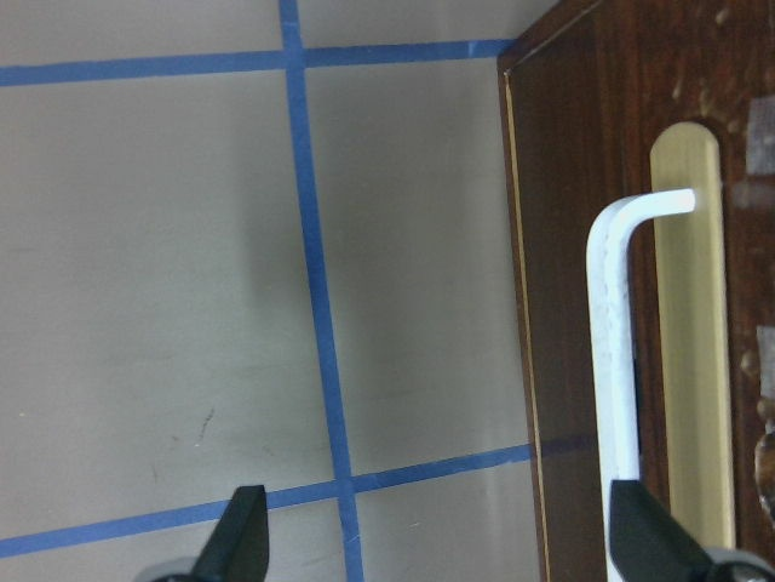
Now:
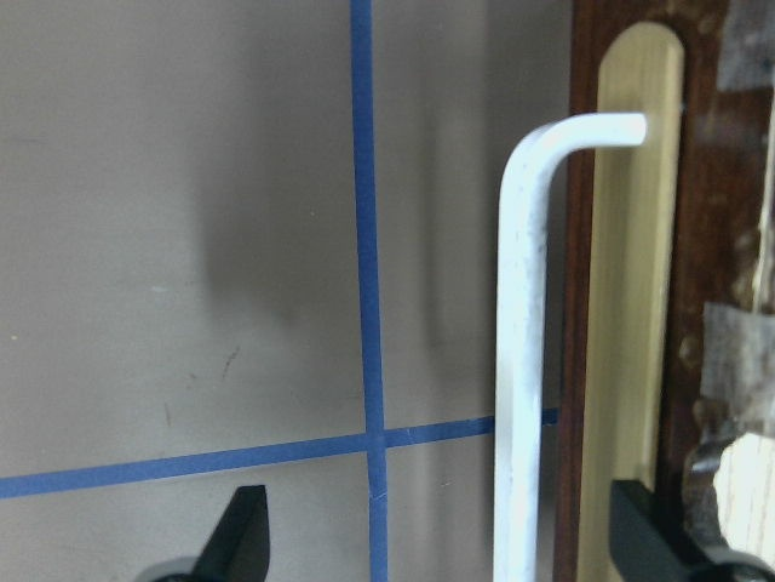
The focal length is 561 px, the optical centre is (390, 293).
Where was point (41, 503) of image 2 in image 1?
[50, 558]
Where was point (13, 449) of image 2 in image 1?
[25, 511]
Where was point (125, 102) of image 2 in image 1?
[104, 210]
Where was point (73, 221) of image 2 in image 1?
[66, 312]
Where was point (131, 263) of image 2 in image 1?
[116, 344]
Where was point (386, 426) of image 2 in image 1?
[354, 472]
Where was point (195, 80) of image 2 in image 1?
[162, 186]
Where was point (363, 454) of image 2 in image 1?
[335, 500]
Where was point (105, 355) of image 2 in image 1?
[99, 424]
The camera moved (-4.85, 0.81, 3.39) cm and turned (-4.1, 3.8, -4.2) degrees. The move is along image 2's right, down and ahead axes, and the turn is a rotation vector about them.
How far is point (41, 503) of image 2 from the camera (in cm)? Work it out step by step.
Same point in image 1: (50, 558)
Lens distortion: small
Without the rotation = (50, 558) rotated by (4.1, -3.8, 4.2) degrees = (-10, 494)
Shift in x = -10 − 41 = -51 px
Pixels from centre = -10 − 390 = -400 px
Depth = (focal length × move right − pixels from centre × move ahead) ÷ shift = (561 × (-4.85) − (-400) × 3.39) ÷ (-51) = (-2720.85 − (-1356)) ÷ (-51) = -1364.85 ÷ (-51) = 26.8 cm
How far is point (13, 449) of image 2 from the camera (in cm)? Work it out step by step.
Same point in image 1: (25, 511)
Lens distortion: small
Without the rotation = (25, 511) rotated by (4.1, -3.8, 4.2) degrees = (-35, 446)
Shift in x = -35 − 13 = -48 px
Pixels from centre = -35 − 390 = -425 px
Depth = (focal length × move right − pixels from centre × move ahead) ÷ shift = (561 × (-4.85) − (-425) × 3.39) ÷ (-48) = (-2720.85 − (-1440.75)) ÷ (-48) = -1280.1 ÷ (-48) = 26.7 cm
